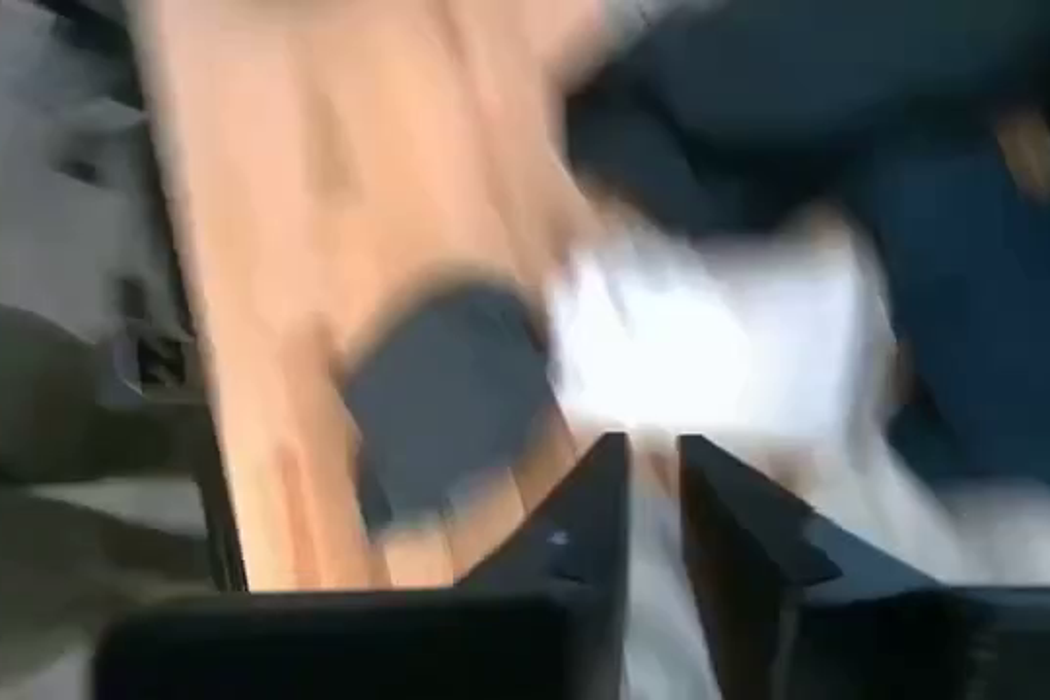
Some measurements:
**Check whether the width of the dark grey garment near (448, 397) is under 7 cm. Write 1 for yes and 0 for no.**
0

